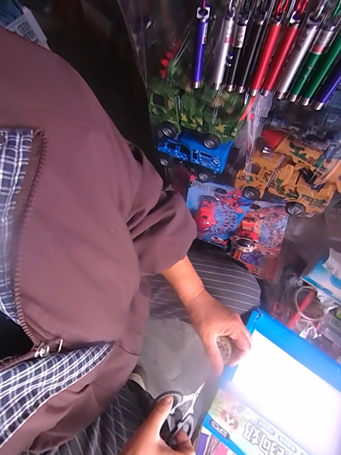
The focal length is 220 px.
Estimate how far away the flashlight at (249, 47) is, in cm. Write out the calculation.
Edges: (263, 13), (237, 91)
Physical size ~ 8.4 cm
Size in pixels = sqrt((263 - 237)**2 + (91 - 13)**2) = 82 px
Depth = focal length * physical size / size in pixels = 220 * 8.4 / 82 = 22.5 cm
